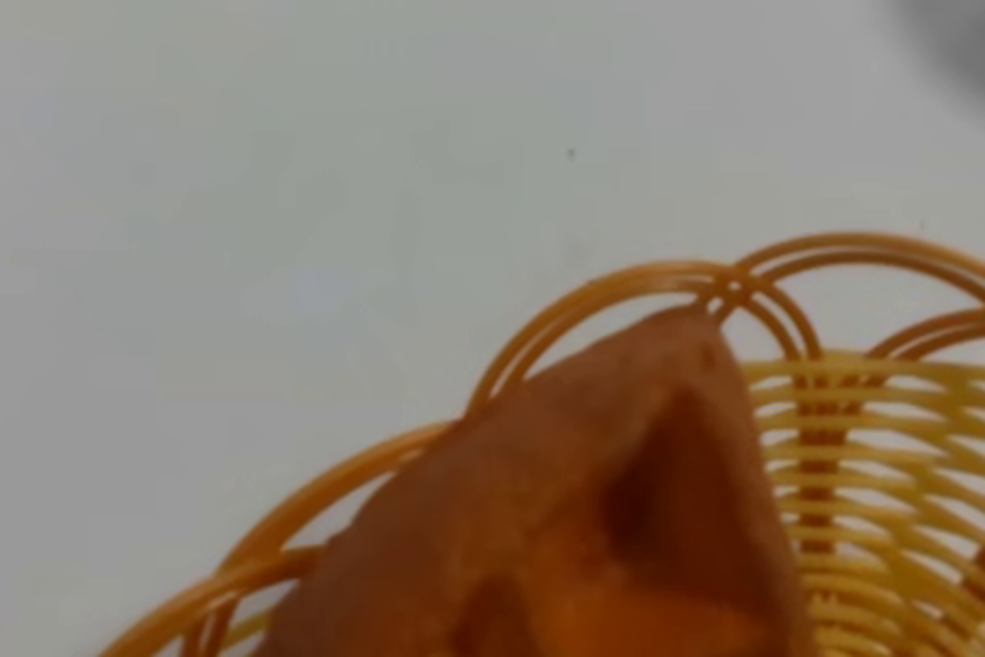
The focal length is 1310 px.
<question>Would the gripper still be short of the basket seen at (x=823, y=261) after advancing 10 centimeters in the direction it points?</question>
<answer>yep</answer>
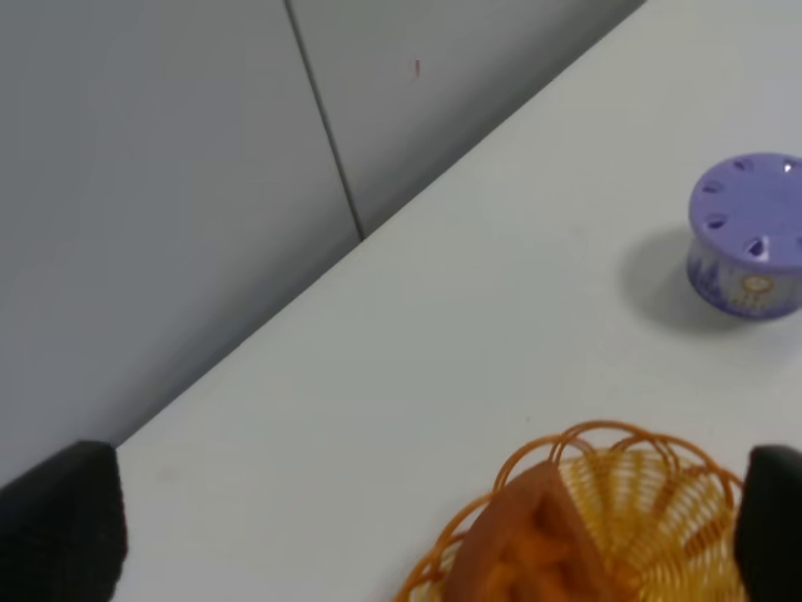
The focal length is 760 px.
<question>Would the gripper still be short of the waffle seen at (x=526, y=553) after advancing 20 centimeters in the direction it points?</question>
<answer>nope</answer>
